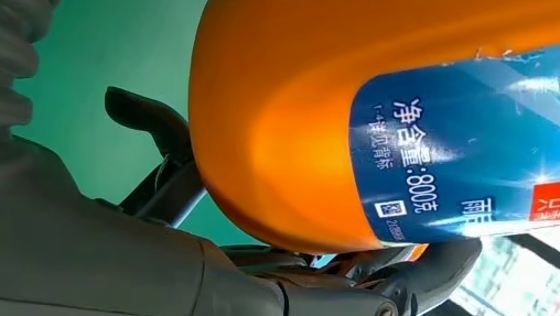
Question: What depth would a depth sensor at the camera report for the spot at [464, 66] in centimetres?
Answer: 9.0 cm

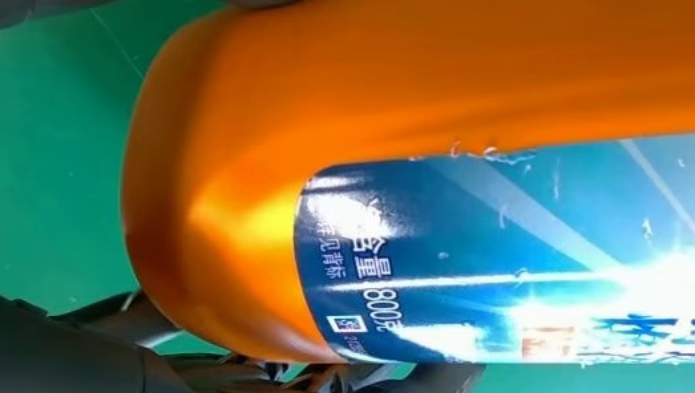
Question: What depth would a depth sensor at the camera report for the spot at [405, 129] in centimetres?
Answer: 9.7 cm

